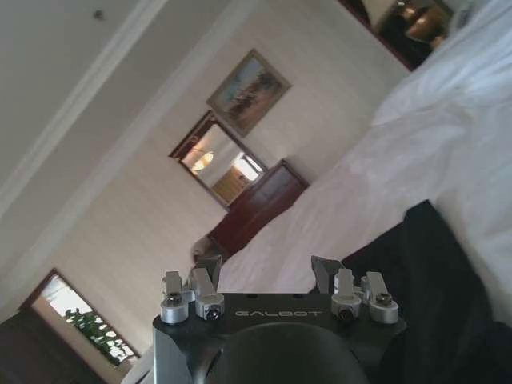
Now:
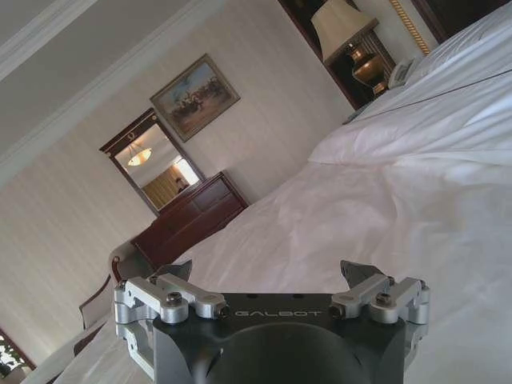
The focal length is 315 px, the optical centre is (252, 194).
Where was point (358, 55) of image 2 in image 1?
[411, 12]
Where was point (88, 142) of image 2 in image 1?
[158, 150]
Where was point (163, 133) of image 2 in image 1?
[223, 131]
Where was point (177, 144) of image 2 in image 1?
[237, 140]
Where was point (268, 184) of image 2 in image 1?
[330, 166]
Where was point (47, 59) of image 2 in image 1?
[117, 81]
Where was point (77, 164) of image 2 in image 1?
[151, 172]
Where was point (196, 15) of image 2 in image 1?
[238, 14]
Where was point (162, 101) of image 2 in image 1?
[217, 102]
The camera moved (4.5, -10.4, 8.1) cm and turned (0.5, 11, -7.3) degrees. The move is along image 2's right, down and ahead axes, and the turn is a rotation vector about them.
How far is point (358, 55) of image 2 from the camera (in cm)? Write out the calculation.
Match in image 1: (411, 12)
Lens distortion: small
Corrected for the turn = (411, 12) rotated by (-0.5, -11, 7.3) degrees = (360, 46)
Shift in y = 46 - 55 = -9 px, too small to triangulate
Depth by eye ≈ 217.2 cm
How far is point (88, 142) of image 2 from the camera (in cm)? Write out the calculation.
Match in image 1: (158, 150)
Lens distortion: small
Corrected for the turn = (158, 150) rotated by (-0.5, -11, 7.3) degrees = (95, 133)
Shift in y = 133 - 142 = -9 px, too small to triangulate
Depth by eye ≈ 348.6 cm
